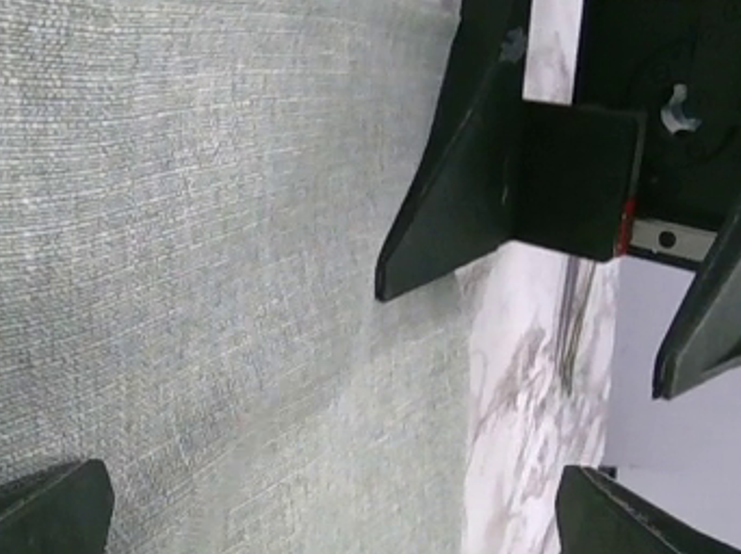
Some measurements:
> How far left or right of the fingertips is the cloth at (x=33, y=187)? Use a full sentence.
The TCP must translate sideways to align with the cloth at (x=33, y=187), by 4.3 centimetres to the left.
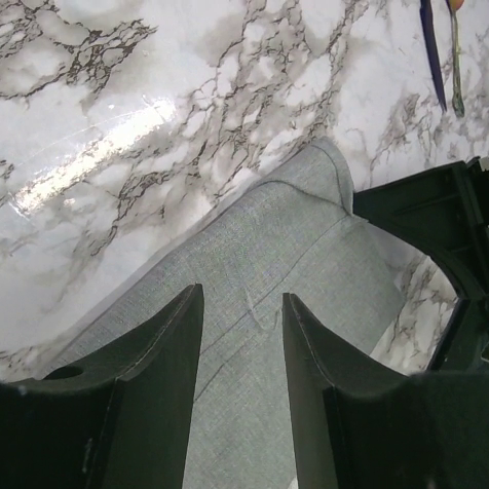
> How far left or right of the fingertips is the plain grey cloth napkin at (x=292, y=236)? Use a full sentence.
The TCP must translate sideways to align with the plain grey cloth napkin at (x=292, y=236), by 3.1 centimetres to the right.
